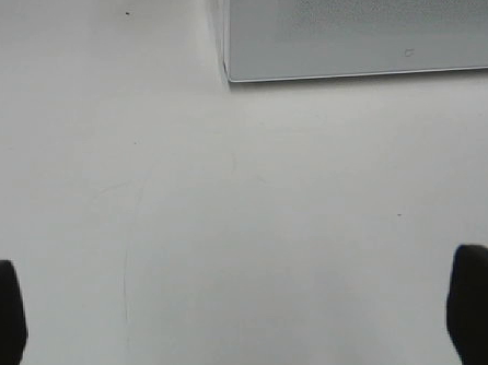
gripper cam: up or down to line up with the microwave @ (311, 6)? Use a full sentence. Per the wrist feed, pointing the jaws at the microwave needs a move up.
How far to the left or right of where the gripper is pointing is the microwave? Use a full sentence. The side offset from the fingertips to the microwave works out to 7.3 cm to the right.
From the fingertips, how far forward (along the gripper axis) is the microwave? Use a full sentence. Along where the gripper points, the separation between its tips and the microwave is 41.3 cm.
